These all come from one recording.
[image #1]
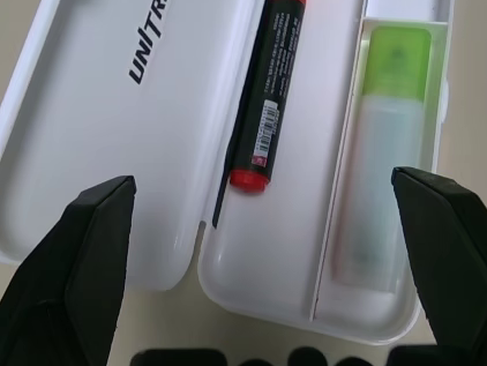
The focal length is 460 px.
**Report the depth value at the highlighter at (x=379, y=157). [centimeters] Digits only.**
18.8

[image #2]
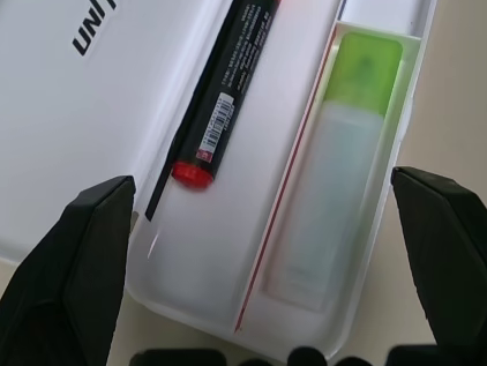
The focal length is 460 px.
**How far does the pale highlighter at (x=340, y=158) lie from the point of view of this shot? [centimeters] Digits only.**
17.9

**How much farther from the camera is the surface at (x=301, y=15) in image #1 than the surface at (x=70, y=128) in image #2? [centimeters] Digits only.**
5.7

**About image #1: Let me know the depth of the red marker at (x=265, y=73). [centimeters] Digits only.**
20.1

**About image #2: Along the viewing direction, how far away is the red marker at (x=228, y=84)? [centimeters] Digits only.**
18.6

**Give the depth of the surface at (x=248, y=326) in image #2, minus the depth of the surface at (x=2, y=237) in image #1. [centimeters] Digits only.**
3.9

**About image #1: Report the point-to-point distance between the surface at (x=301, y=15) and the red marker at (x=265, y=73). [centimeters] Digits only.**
3.7

